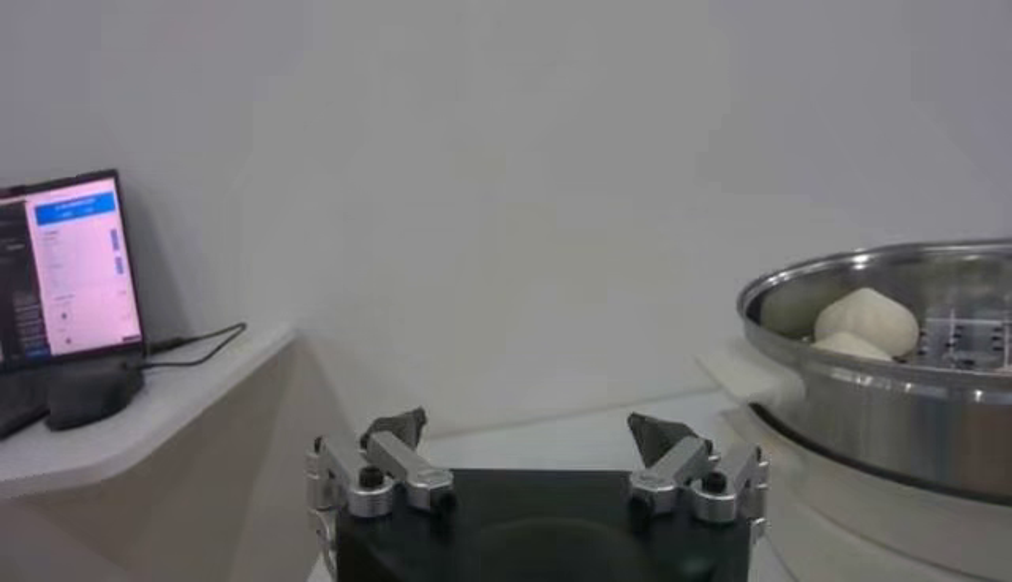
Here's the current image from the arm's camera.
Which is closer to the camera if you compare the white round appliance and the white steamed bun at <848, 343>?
the white round appliance
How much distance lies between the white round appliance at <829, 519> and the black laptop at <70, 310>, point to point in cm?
~84.5 centimeters
